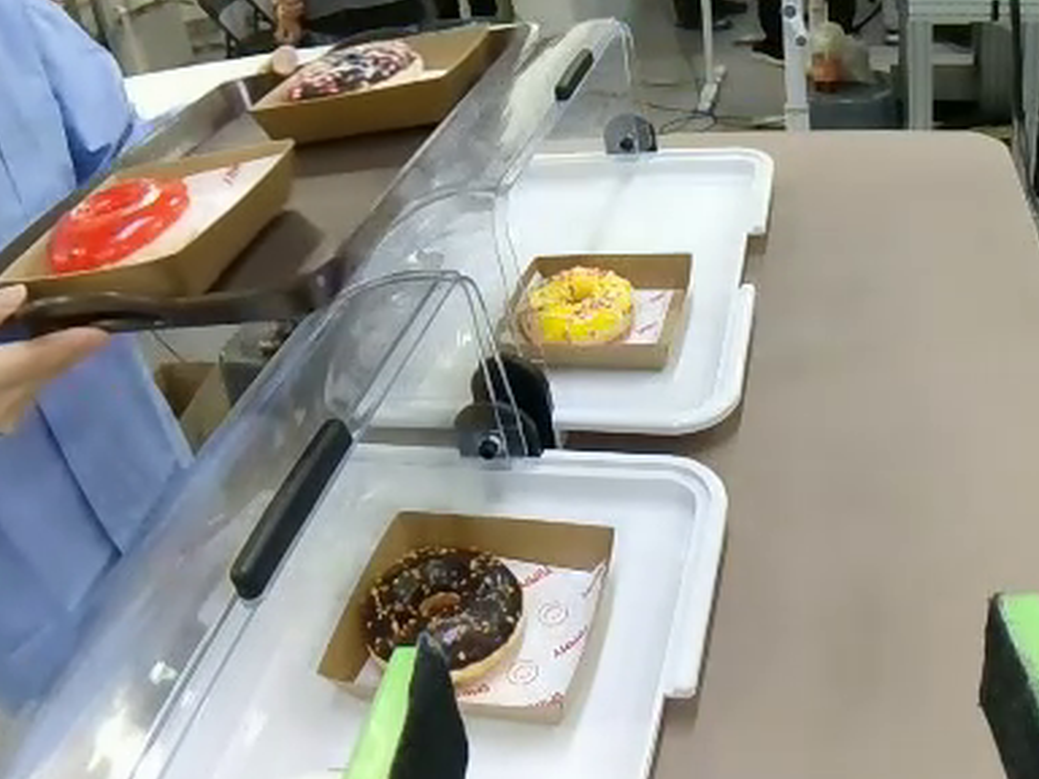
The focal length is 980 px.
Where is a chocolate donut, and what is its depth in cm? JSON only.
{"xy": [458, 596], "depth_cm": 54.2}
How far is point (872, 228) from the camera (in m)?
0.894
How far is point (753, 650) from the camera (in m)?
0.522
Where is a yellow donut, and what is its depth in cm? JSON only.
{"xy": [585, 307], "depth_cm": 76.8}
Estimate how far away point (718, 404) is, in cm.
66.2
